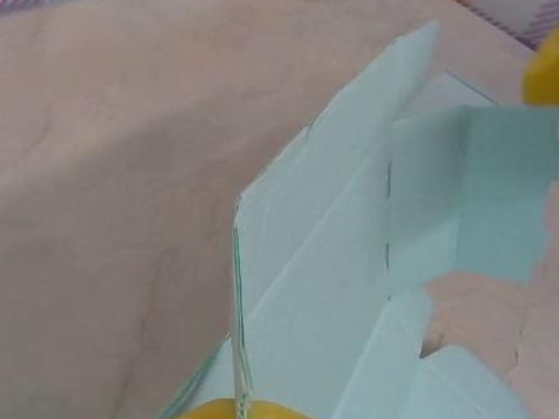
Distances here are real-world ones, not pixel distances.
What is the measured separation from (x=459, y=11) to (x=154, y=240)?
56.8 centimetres

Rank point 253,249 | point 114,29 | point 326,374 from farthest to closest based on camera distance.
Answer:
point 114,29
point 326,374
point 253,249

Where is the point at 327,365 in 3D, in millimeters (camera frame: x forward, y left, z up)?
(196, -18, -60)

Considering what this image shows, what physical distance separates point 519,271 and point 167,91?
11.44 inches

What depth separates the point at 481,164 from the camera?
248 millimetres

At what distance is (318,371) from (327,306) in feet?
0.08

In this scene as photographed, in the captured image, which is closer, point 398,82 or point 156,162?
point 398,82

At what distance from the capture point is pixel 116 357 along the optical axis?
0.26m

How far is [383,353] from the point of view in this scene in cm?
26.8

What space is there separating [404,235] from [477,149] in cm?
5.4

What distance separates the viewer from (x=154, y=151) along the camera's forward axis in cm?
36.8

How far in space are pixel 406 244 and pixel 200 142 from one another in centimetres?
18.8

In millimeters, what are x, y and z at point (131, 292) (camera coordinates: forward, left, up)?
(288, 86, -48)

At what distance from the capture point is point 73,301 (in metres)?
0.27

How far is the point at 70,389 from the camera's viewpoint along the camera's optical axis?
9.54 inches

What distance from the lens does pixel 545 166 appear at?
0.24 metres

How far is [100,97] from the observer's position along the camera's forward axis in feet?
1.27

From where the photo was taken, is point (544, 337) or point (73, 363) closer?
point (73, 363)

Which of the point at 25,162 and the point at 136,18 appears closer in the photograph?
the point at 25,162

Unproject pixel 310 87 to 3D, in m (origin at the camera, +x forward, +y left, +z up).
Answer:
(0.481, -0.028, 0.112)

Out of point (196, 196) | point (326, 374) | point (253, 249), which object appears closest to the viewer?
point (253, 249)

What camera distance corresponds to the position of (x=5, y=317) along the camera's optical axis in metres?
0.26

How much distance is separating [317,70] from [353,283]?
33.1cm
